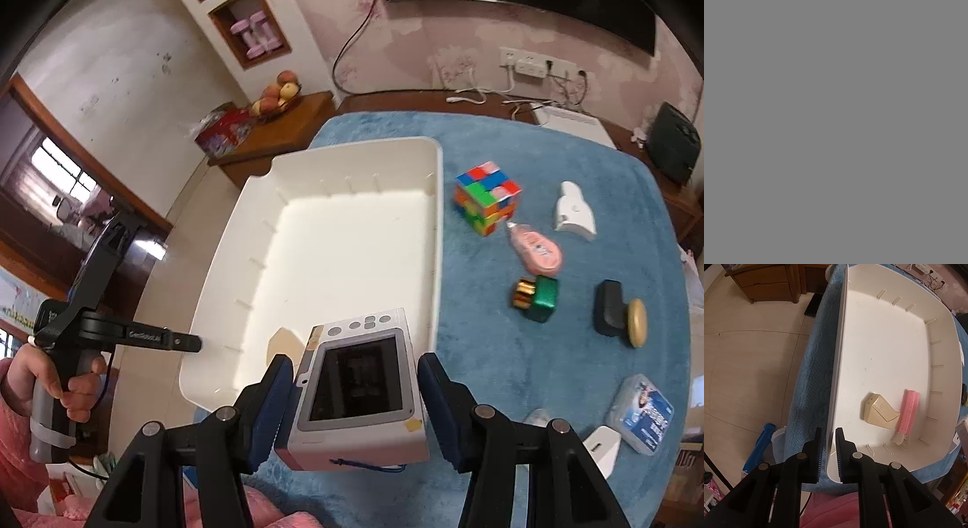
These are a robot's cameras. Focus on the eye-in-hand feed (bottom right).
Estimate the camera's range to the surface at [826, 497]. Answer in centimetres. I'd estimate 19.6 cm.
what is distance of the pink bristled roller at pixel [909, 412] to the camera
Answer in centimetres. Its depth is about 20.0 cm.
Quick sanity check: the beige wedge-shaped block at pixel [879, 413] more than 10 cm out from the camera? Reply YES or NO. YES
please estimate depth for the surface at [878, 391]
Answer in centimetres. Depth: 19.4 cm.
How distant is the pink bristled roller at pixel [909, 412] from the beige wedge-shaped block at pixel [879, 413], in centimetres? I'd say 7.0 cm.
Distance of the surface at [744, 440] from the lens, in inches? 29.2 in.
